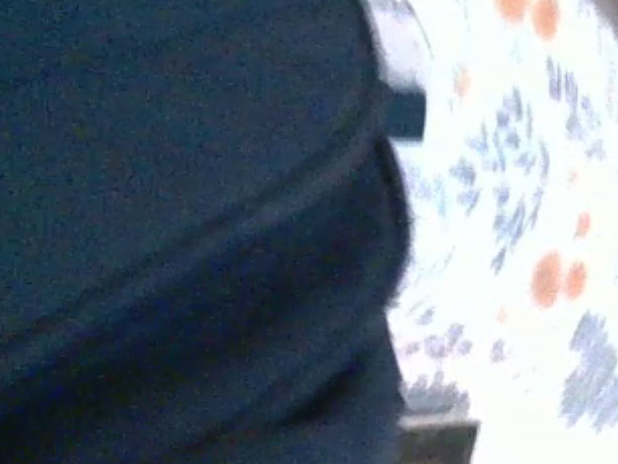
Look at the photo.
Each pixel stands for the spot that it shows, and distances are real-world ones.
The distance of the point at x=576, y=253 from the point at x=487, y=105 is about 15 centimeters.
The depth of the point at x=390, y=45 is 37 centimeters.
The estimated distance from the point at x=475, y=75 to the point at x=509, y=356 is 17 centimeters.
